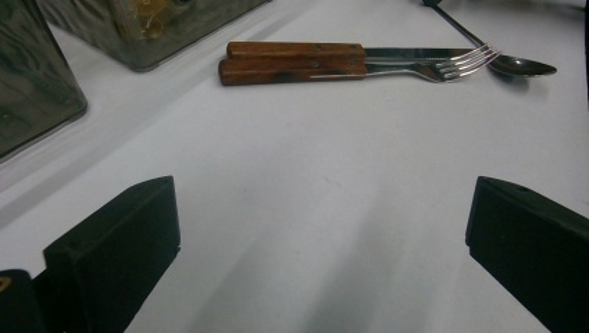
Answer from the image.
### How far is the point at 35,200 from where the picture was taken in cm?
13.2

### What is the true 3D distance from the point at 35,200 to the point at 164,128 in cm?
6.5

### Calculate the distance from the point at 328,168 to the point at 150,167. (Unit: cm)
9.1

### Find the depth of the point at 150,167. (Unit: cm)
14.9

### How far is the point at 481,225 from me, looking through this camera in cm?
8.2

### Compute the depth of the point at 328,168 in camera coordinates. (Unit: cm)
16.3

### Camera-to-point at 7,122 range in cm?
13.4

